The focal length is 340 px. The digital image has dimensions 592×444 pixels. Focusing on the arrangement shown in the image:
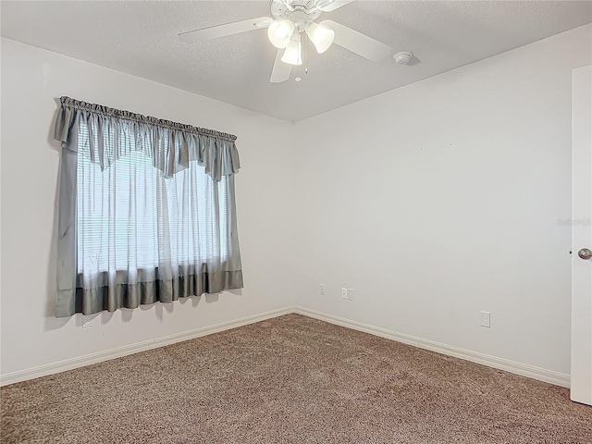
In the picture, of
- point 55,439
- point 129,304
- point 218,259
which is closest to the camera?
point 55,439

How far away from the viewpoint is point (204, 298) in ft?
11.3

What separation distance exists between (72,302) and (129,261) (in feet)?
1.60

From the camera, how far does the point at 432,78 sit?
9.94ft

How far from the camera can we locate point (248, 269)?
151 inches

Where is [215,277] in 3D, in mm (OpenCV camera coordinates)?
(-802, 561, 3441)

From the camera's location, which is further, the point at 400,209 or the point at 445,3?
the point at 400,209

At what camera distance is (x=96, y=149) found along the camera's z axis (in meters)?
2.69

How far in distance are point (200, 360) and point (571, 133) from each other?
10.4ft

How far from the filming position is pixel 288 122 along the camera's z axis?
430 cm

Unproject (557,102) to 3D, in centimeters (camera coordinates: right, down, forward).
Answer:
(181, -83, 238)

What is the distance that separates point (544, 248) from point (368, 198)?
61.4 inches

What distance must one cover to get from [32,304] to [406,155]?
10.7 feet

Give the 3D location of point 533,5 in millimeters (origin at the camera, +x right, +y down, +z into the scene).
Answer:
(1419, -1298, 2053)

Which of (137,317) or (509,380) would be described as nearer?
(509,380)

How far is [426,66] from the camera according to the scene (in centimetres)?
283

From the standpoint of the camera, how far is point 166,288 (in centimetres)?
304

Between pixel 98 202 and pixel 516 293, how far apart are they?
3264 millimetres

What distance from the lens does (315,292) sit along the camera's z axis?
13.3ft

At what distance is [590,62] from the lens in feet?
7.48

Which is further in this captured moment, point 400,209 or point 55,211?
point 400,209

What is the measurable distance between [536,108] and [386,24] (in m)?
1.25

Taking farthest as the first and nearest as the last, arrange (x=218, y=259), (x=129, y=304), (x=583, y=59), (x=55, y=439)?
(x=218, y=259) → (x=129, y=304) → (x=583, y=59) → (x=55, y=439)
